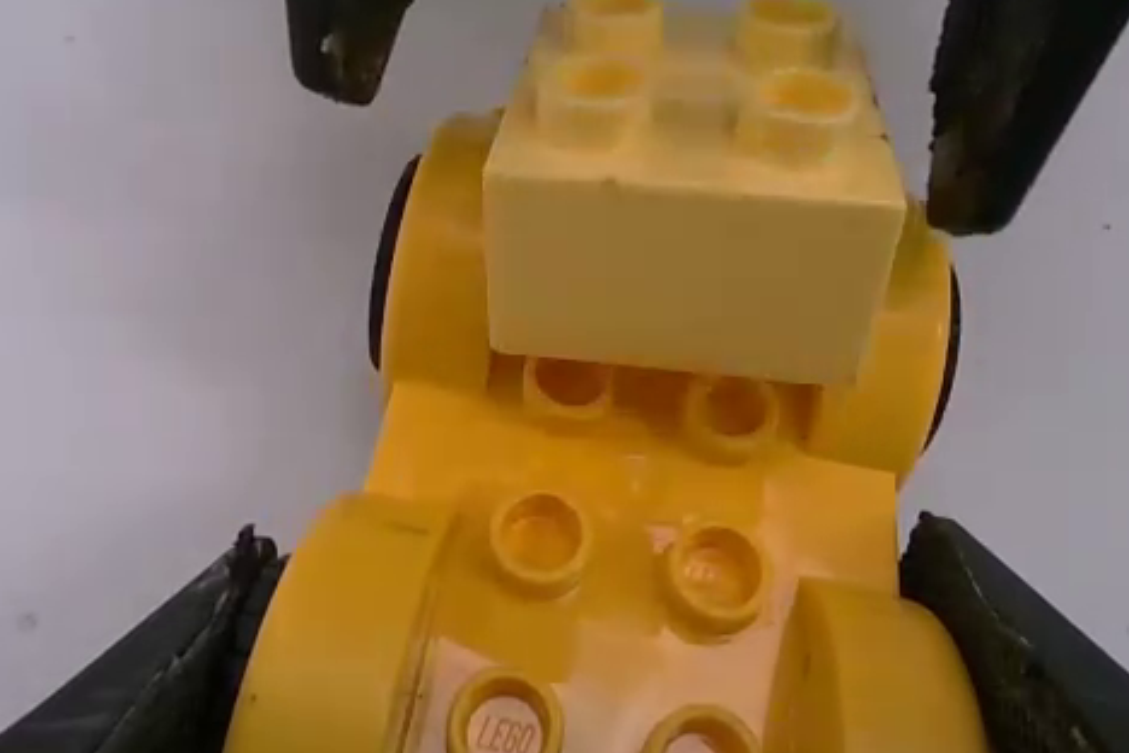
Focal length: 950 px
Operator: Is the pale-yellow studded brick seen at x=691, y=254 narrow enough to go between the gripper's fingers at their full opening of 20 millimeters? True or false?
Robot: False.
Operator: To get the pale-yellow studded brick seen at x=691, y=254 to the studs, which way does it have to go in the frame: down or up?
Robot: Down.
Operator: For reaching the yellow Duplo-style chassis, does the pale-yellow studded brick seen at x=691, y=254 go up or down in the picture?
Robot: Down.
